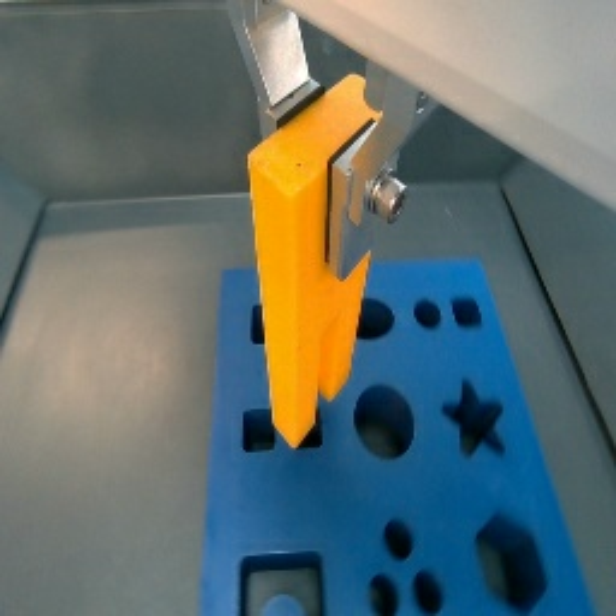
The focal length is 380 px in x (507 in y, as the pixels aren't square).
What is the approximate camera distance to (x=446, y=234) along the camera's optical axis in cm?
41.5

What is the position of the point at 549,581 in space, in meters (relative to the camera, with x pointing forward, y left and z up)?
(0.222, -0.149, -0.123)

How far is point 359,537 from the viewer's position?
0.232 m

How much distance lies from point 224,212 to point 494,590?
0.358 metres

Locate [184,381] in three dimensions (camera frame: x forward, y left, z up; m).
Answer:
(0.332, 0.104, -0.049)

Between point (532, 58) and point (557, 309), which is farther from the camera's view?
point (557, 309)

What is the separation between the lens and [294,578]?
264 mm

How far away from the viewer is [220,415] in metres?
0.266

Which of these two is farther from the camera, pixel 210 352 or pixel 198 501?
pixel 210 352

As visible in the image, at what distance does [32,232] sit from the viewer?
1.324ft

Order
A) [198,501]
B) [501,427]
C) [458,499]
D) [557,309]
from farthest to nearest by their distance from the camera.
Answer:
[557,309], [198,501], [501,427], [458,499]

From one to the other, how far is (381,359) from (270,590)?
0.146m

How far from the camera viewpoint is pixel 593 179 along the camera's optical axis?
0.064 meters

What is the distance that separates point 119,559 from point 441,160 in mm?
431

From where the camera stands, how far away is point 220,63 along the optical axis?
368 millimetres

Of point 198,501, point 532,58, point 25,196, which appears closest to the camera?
point 532,58

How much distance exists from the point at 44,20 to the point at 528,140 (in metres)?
0.423

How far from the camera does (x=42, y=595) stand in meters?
0.258

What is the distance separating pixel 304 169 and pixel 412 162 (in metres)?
0.351

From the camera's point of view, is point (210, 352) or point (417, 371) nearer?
point (417, 371)

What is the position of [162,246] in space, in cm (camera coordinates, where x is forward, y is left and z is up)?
(40.1, 14.8, 4.9)

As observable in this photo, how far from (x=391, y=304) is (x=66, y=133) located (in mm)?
357

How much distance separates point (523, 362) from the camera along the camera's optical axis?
0.345m
